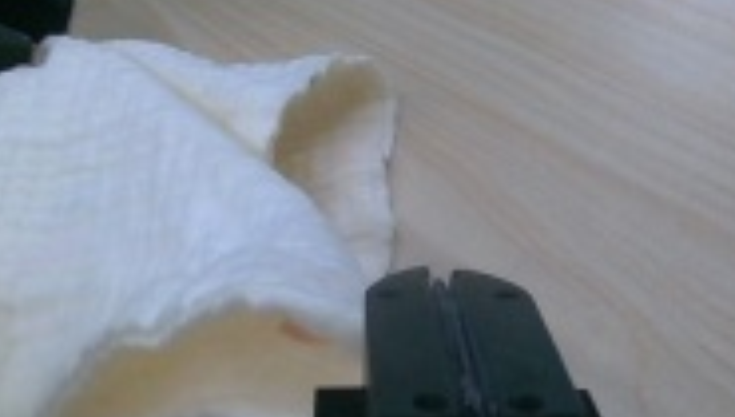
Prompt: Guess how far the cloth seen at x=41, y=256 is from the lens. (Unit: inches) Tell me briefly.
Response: 7.0 in or so.

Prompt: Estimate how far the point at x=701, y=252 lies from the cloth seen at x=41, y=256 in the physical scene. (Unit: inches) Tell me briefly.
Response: 5.6 in

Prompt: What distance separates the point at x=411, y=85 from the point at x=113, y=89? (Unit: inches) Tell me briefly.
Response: 3.7 in or so.

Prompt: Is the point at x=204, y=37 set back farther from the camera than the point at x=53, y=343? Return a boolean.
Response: True

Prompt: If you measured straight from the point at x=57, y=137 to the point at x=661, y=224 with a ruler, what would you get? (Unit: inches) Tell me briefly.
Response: Roughly 5.4 in in a straight line.

